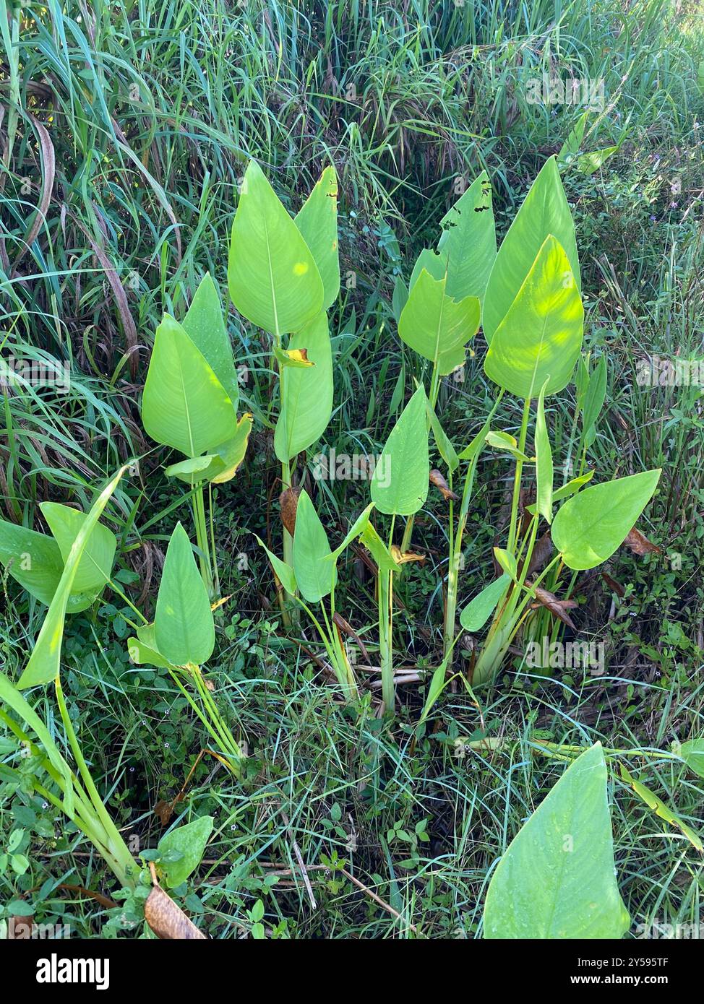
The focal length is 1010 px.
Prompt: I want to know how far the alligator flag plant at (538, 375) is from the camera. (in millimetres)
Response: Around 2201 millimetres.

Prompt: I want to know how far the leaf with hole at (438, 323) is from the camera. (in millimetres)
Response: Around 2361 millimetres.

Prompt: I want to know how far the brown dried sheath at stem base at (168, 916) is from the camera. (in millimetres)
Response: Around 1802 millimetres.

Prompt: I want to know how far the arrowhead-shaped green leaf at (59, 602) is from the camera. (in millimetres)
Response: Around 1639 millimetres.

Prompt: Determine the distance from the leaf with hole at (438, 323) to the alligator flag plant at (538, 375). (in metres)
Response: About 0.295 metres apart.

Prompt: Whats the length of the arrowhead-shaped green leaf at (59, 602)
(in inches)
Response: Around 15.3 inches long.

